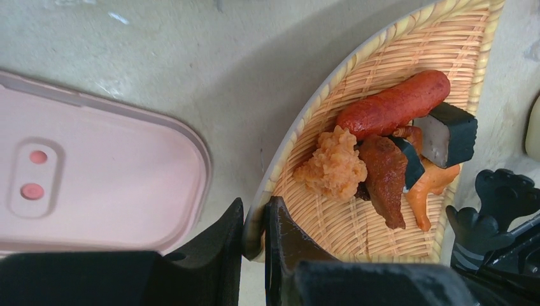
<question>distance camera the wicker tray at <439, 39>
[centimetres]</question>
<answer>19.4 centimetres</answer>
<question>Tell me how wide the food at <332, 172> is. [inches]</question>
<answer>1.2 inches</answer>
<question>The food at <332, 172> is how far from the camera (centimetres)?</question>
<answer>15.4 centimetres</answer>
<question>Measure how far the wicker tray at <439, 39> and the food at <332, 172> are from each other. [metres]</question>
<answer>0.132 metres</answer>
